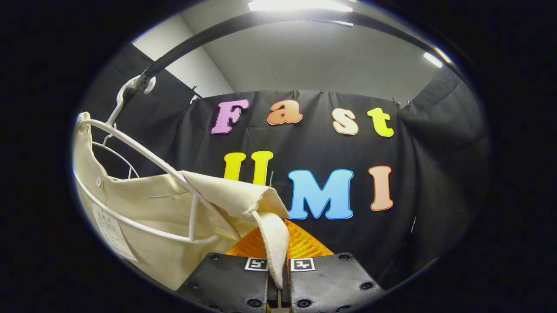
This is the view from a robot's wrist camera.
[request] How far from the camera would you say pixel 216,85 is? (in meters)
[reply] 2.002 meters
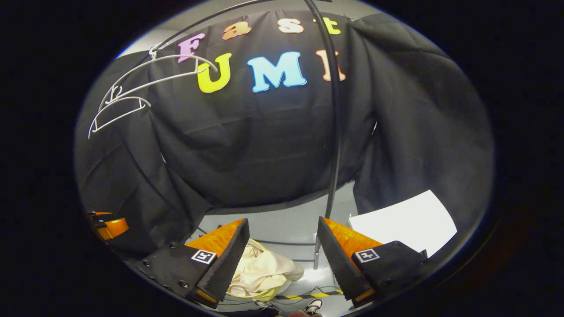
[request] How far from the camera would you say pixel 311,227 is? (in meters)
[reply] 1.005 meters
